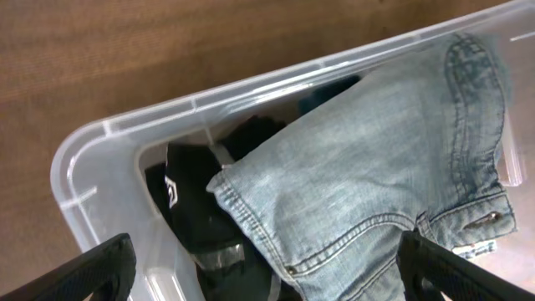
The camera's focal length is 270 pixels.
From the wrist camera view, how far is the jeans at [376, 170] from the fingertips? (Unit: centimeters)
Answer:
14.5cm.
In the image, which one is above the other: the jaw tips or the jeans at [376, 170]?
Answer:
The jeans at [376, 170].
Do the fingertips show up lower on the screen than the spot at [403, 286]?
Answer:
No.
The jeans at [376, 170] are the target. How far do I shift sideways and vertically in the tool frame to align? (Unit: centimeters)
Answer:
8.5cm right and 3.4cm down.
